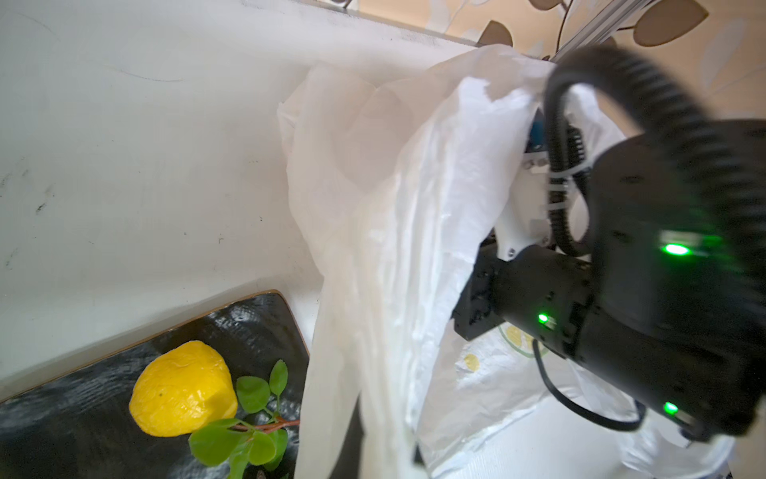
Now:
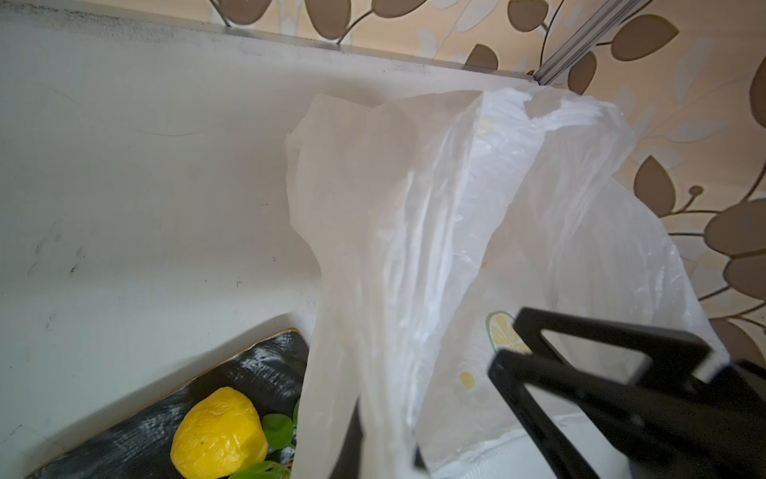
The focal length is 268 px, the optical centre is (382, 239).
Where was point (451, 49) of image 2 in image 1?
[463, 24]
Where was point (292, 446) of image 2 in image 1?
[268, 413]
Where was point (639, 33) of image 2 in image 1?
[665, 16]
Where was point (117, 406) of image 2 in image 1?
[78, 355]
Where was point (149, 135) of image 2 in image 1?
[134, 78]
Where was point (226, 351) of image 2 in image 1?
[201, 308]
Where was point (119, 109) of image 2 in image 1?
[104, 47]
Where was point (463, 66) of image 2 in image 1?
[476, 44]
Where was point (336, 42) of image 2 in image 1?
[343, 6]
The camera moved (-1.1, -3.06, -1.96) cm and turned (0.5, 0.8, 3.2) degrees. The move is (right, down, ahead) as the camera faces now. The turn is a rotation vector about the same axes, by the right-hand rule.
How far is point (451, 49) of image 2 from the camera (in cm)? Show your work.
Match in image 1: (463, 24)
Lens distortion: small, but non-square pixels can throw off triangulation
Depth by eye ≈ 51.6 cm
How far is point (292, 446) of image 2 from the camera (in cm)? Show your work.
Match in image 1: (268, 413)
Lens distortion: small, but non-square pixels can throw off triangulation
Depth by eye ≈ 23.6 cm
